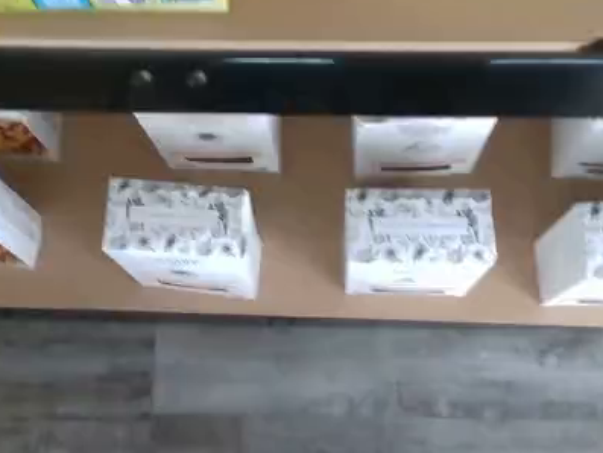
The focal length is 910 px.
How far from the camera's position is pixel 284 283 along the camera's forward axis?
96.0 centimetres

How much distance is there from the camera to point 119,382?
3.316ft

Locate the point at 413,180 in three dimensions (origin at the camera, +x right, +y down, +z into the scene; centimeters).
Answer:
(12.0, -4.9, 97.9)

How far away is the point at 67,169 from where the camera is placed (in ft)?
3.271

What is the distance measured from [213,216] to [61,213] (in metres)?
0.276

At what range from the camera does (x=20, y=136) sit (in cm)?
92.6

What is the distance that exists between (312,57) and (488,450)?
0.746m

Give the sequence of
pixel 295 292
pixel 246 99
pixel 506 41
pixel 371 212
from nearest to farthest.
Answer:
pixel 506 41 → pixel 246 99 → pixel 371 212 → pixel 295 292

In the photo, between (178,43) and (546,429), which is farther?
(546,429)

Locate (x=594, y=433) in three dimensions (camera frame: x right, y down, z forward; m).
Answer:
(0.306, 0.216, 0.982)

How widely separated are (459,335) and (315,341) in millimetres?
157

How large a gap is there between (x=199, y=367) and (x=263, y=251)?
154mm

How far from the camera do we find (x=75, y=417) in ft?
3.288

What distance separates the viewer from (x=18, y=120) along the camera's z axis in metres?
0.885

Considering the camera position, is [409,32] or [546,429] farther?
[546,429]

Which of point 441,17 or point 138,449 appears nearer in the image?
point 441,17

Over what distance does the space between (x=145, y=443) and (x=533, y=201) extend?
19.24 inches

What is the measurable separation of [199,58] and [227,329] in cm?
72.2

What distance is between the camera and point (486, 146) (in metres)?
0.988

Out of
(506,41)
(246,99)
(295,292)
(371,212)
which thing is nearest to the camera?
(506,41)

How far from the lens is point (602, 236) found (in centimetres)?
76.7

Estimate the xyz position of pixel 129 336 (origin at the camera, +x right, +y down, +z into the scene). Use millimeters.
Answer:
(-193, 124, 1023)

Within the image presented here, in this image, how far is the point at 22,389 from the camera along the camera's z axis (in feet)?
3.319
